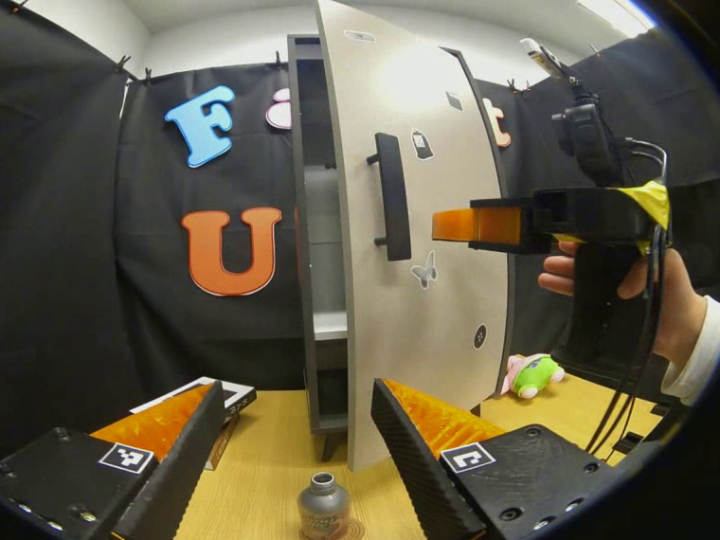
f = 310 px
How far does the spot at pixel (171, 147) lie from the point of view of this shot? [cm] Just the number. 78.6
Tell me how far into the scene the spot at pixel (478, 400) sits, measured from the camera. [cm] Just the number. 49.3
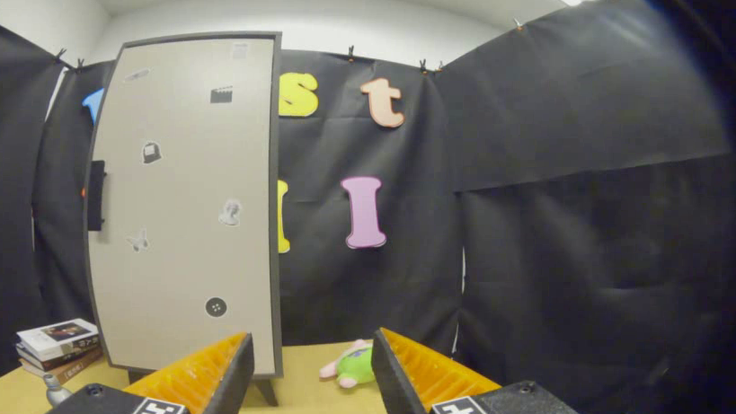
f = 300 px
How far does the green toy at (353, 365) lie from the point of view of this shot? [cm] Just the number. 67.6
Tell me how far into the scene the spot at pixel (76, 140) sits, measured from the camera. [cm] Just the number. 69.6
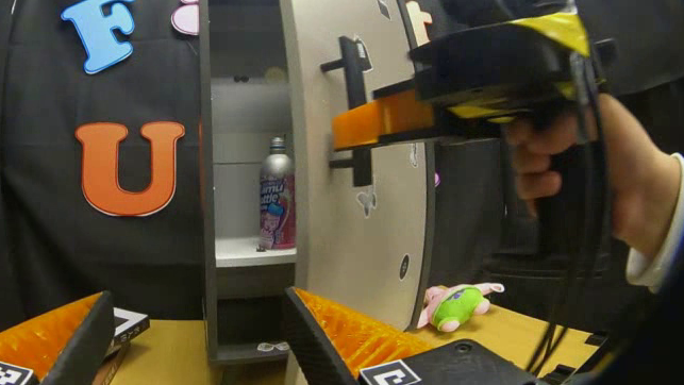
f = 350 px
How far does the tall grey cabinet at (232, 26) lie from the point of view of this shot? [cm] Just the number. 68.2
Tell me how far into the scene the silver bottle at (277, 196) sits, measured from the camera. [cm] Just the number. 51.8
